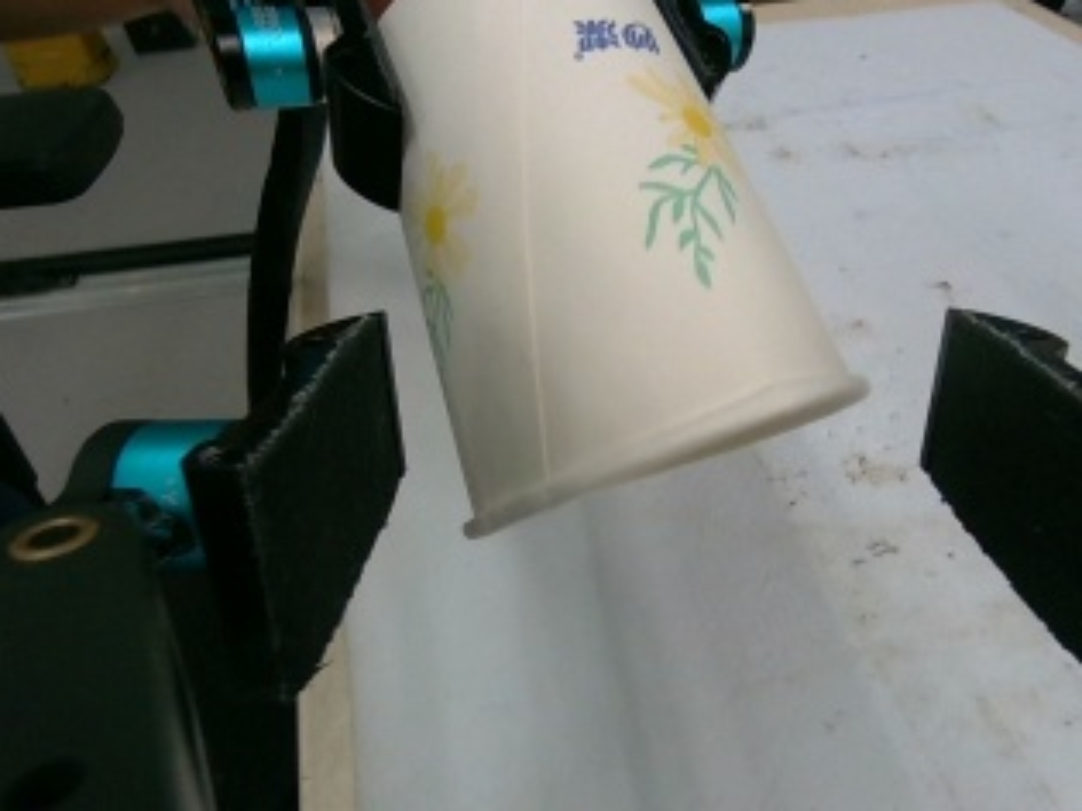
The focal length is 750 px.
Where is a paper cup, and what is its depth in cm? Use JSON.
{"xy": [633, 345], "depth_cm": 9.9}
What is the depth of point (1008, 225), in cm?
35.6
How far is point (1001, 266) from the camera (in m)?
0.333
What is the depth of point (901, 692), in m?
0.201
